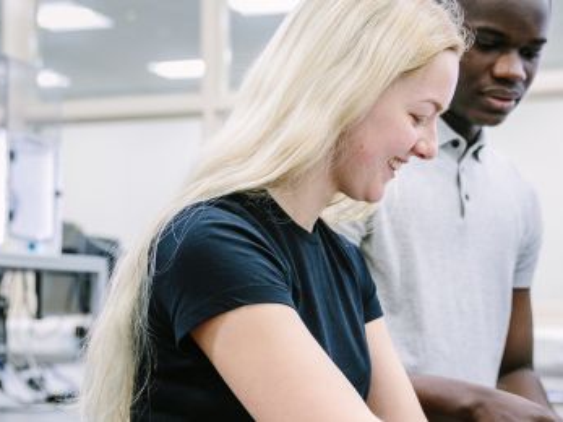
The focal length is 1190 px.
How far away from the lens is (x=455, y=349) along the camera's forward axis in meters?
1.26

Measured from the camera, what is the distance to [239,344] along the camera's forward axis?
0.76 metres

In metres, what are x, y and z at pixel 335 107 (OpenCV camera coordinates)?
(0.04, -0.07, 0.84)

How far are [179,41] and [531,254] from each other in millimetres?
3966

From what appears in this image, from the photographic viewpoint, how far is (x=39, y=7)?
537 cm

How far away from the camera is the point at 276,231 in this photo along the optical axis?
2.82ft

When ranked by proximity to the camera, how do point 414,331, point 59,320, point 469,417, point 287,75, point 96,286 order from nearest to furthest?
point 287,75 → point 469,417 → point 414,331 → point 96,286 → point 59,320

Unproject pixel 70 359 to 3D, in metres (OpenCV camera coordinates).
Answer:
(-0.84, 0.59, 4.72)

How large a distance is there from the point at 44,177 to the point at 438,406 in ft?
8.84

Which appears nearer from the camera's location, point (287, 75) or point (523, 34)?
point (287, 75)

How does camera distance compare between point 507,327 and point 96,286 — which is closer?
point 507,327

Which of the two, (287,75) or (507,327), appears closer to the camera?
(287,75)

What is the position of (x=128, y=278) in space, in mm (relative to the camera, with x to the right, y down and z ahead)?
(-111, 49, 861)

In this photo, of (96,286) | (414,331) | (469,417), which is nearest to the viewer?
(469,417)

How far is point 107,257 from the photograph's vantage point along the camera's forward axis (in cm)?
367

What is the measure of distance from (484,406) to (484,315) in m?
0.30

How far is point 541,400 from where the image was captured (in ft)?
4.36

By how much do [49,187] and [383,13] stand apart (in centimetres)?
286

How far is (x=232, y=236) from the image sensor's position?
784 millimetres

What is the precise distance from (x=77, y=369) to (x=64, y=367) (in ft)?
0.46

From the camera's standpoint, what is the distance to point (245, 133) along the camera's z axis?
0.87 metres

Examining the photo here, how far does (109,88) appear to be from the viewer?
5.48 m

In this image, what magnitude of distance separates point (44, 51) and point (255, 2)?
1198 mm
